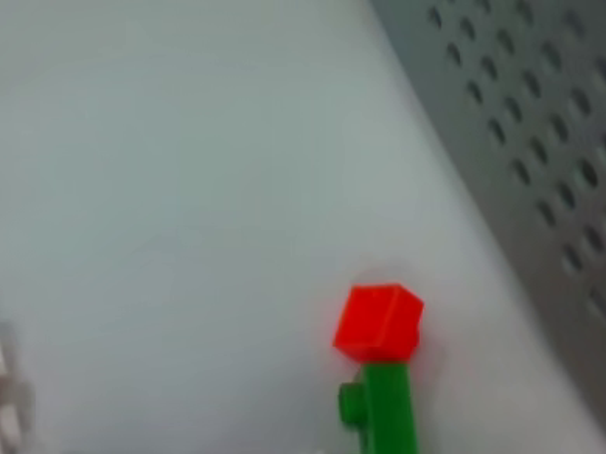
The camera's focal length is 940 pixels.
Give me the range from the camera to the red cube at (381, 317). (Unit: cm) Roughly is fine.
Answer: 21 centimeters.
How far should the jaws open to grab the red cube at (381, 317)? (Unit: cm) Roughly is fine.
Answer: 2 centimeters.
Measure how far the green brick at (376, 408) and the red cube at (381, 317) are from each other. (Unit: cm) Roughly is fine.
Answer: 2 centimeters.
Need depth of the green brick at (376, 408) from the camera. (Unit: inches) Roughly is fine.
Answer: 8 inches.
